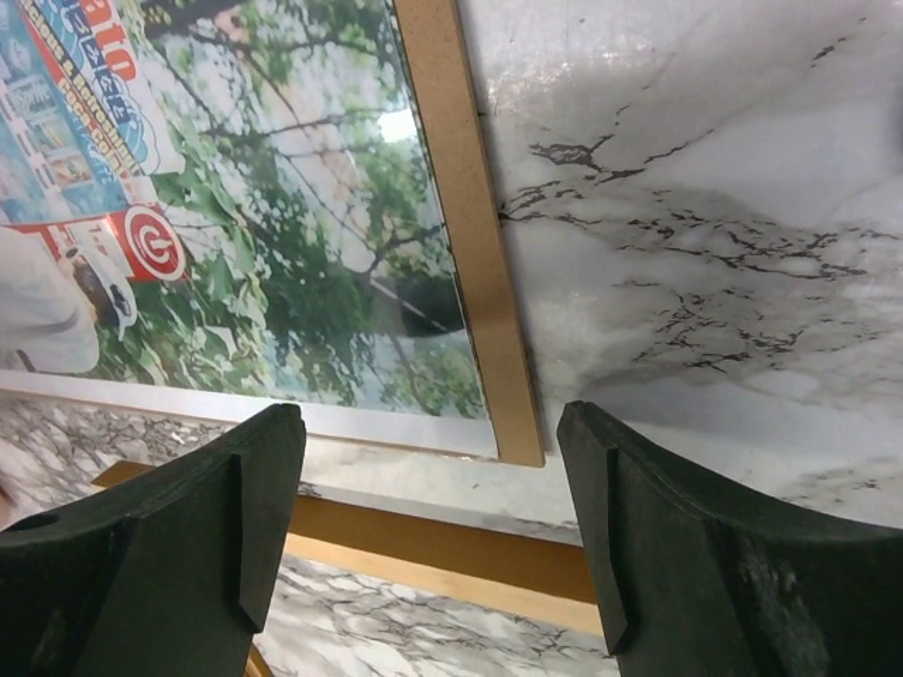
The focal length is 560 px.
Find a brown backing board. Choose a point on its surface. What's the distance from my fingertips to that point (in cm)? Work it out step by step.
Where the fingertips would meet: at (432, 414), depth ≈ 14.9 cm
Brown backing board: at (431, 21), depth ≈ 11.5 cm
Ahead = object depth - fingertip depth = 11.5 - 14.9 = -3.4 cm
Right of the fingertips ≈ 0.1 cm
Down from the fingertips ≈ -8.7 cm
Straight-line distance = √(ahead² + right² + down²) = √((-3.4)² + 0.1² + (-8.7)²) = 9.3 cm
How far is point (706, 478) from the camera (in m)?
0.09
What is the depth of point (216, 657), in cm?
9.5
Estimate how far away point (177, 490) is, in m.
0.09
